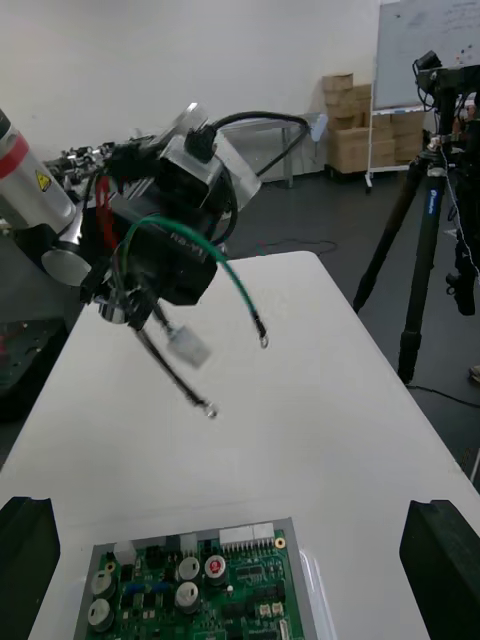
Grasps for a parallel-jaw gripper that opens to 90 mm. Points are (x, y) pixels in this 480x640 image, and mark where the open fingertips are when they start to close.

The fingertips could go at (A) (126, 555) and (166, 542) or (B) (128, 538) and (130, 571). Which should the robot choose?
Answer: B

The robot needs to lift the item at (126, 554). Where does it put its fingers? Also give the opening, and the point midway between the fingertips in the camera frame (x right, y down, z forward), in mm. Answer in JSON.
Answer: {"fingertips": [[106, 561], [146, 548]], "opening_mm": 37, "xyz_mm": [-99, 215, 358]}

